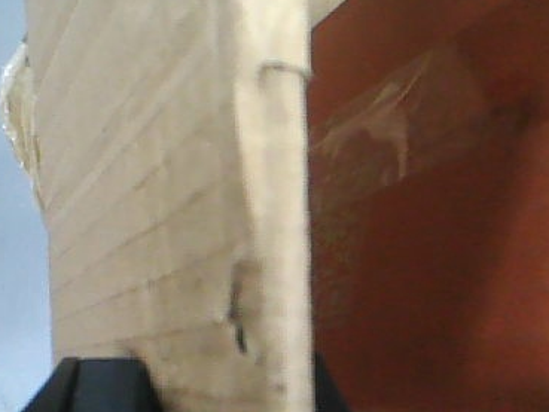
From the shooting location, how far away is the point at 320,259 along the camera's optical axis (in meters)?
0.241

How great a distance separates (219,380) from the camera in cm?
8.4

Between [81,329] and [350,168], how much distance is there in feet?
0.372

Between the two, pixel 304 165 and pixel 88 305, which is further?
pixel 88 305

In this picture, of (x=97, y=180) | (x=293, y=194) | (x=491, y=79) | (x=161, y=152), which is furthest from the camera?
(x=491, y=79)

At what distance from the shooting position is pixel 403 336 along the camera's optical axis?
19.2 cm

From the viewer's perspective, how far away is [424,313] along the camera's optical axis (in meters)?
0.188

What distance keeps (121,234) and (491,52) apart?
0.118m

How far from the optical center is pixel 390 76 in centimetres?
23.8

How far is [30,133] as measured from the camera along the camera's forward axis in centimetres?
23.5

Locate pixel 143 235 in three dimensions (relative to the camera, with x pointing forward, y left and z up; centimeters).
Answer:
(11.5, 2.1, -0.5)

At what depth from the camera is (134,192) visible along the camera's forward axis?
0.390ft

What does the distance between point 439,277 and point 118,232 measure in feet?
0.292

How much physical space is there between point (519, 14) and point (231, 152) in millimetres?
138

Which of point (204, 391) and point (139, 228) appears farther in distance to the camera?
point (139, 228)

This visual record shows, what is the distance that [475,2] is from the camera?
211 mm

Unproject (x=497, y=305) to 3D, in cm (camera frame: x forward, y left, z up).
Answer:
(16.8, -4.8, -2.1)
